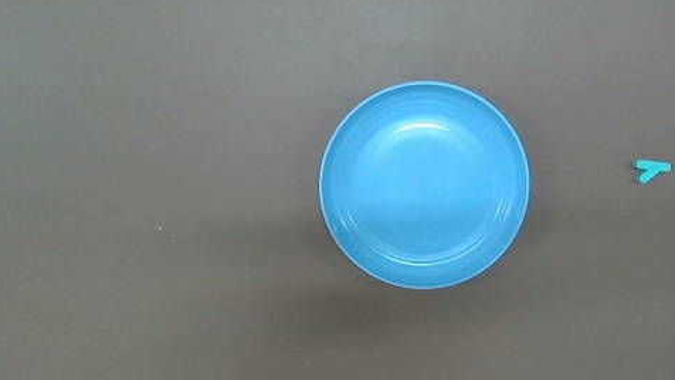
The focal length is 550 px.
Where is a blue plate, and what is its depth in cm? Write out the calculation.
Location: (424, 183)
Opposite edges: (350, 258), (498, 111)
Size in the image = √((498 - 350)² + (258 - 111)²) = 209 px
Physical size ≈ 19.6 cm
Depth = focal length × physical size / size in the image = 550 × 19.6 / 209 = 51.6 cm
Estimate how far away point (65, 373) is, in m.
0.576
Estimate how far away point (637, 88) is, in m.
0.528
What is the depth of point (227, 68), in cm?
52.3
